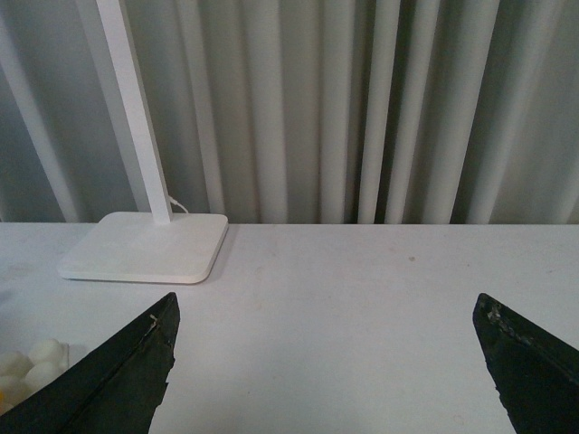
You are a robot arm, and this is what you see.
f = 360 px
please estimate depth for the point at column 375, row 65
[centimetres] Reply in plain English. The camera sees the point at column 375, row 65 at a depth of 47.4cm.
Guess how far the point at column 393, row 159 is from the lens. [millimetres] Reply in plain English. From the lens, the point at column 393, row 159 is about 561mm away.
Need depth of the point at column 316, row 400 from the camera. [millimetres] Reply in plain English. The distance from the camera to the point at column 316, row 400 is 315mm.
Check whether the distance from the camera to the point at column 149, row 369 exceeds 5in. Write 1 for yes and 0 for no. 0
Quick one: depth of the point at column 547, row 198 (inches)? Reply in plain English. The z-distance from the camera to the point at column 547, row 198 is 22.7in.
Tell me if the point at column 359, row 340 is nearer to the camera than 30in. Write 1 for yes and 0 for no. 1
